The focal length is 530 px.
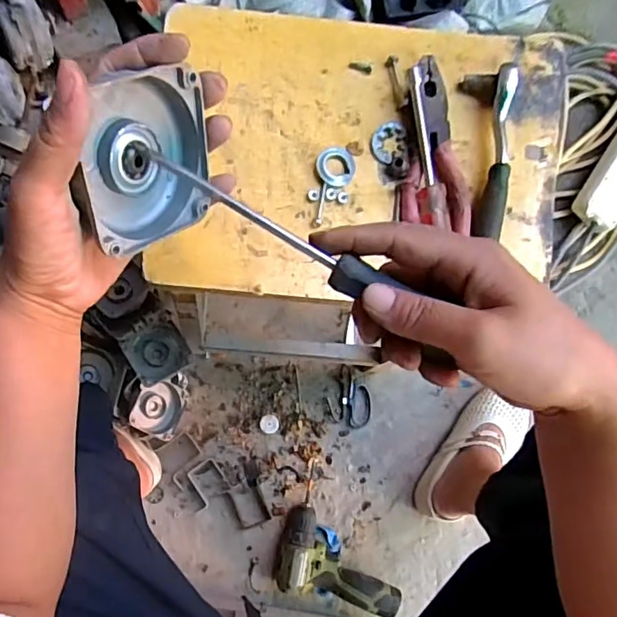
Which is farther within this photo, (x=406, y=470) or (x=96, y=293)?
(x=406, y=470)

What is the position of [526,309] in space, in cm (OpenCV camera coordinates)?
(9.7, 0.5, 26.4)

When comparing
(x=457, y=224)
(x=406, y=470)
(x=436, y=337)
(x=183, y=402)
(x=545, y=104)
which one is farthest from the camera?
(x=406, y=470)

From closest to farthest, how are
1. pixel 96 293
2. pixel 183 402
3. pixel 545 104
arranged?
pixel 96 293 → pixel 545 104 → pixel 183 402

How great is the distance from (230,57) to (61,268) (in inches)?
11.21

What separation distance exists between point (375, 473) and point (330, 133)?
1.861 feet

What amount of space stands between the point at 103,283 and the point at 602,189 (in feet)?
2.918

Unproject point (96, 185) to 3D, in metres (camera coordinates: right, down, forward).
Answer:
(-0.117, -0.064, 0.293)

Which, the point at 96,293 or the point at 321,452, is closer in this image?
the point at 96,293

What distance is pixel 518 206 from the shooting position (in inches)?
19.49

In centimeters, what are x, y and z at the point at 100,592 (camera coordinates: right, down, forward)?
(-15.4, 20.9, 34.0)

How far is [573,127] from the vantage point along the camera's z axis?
1026mm

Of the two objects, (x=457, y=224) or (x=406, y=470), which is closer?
(x=457, y=224)

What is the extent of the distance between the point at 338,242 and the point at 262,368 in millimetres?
590

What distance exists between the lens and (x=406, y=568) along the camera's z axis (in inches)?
32.49

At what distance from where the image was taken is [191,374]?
2.780 ft

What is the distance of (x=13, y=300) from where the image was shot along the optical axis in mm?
270

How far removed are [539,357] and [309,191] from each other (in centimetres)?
26.0

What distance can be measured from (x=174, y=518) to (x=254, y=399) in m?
0.234

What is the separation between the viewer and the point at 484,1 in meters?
0.947

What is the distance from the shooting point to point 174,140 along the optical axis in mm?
324

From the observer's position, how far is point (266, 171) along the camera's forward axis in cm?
46.3

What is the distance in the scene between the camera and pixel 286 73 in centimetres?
48.6
